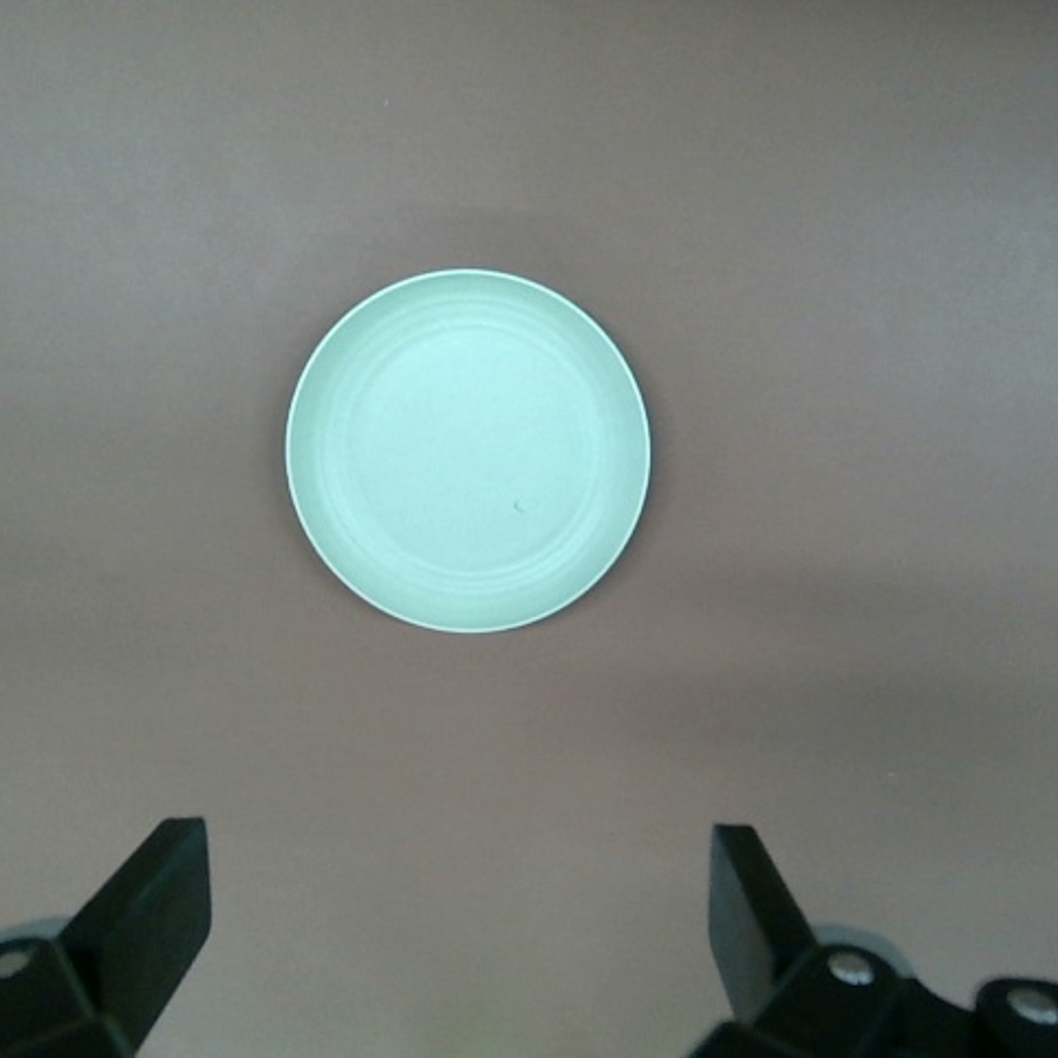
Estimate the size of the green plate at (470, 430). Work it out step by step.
True span ≈ 22.8 cm
Opposite edges: (287, 451), (649, 451)
Span in pixels = 649 − 287 = 362 px
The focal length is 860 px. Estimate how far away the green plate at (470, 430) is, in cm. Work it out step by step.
Depth = focal length × true span ÷ span in pixels = 860 × 22.8 ÷ 362 = 54.2 cm
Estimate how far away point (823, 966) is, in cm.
10.5
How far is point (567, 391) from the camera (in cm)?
54.2
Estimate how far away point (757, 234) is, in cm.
52.8
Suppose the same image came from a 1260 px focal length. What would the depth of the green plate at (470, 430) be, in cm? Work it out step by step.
Depth = focal length × true span ÷ span in pixels = 1260 × 22.8 ÷ 362 = 79.4 cm
